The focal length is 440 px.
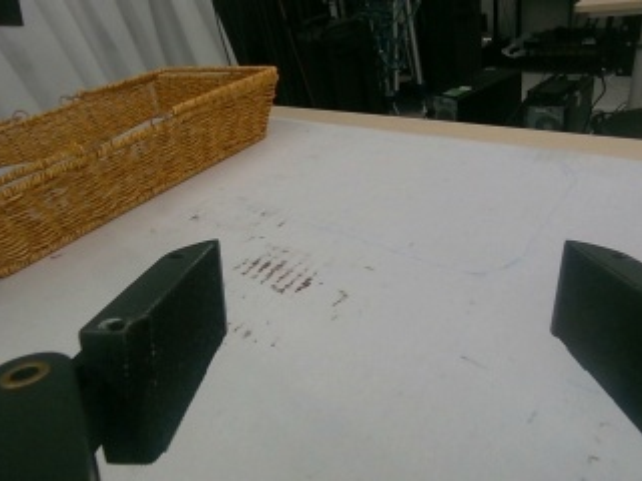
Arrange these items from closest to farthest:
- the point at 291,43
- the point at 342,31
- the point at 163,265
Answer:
1. the point at 163,265
2. the point at 291,43
3. the point at 342,31

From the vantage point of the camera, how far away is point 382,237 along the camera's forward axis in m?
0.342

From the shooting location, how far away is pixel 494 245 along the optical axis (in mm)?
302

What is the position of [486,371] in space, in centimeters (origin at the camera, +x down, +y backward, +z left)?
(6.8, -21.9, -8.5)

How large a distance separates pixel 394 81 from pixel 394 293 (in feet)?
7.386

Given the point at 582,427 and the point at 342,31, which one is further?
the point at 342,31

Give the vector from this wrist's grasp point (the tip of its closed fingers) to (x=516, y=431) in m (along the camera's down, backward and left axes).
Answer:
(0.080, -0.079, -0.072)

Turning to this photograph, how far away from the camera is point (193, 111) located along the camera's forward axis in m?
0.490

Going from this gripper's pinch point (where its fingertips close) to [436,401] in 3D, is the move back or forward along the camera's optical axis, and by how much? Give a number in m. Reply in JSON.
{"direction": "forward", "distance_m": 0.101}

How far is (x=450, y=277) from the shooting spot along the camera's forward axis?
0.285 metres

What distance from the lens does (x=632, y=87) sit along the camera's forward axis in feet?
4.583

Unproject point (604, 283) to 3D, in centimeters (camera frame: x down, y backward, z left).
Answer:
(0.8, -8.0, -5.4)

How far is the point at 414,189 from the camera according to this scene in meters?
0.394

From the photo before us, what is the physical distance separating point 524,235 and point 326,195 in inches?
7.38

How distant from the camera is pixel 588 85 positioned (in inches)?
56.17

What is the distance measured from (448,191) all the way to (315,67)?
1655mm

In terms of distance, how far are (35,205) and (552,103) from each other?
1.426 m

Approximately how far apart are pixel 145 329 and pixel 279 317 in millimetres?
224

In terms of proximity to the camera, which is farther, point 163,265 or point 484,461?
point 484,461

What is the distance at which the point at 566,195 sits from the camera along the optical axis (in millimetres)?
333

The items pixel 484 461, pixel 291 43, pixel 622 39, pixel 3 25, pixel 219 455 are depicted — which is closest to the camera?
pixel 484 461

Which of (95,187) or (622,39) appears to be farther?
(622,39)

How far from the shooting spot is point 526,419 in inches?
7.63

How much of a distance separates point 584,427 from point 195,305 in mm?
186

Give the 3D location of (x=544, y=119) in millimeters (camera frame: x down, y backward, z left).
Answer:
(-397, -1373, -731)

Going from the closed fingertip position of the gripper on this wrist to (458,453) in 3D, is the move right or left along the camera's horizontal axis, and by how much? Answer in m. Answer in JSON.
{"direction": "right", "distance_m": 0.045}

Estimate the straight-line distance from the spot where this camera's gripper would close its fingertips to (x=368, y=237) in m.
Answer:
0.236
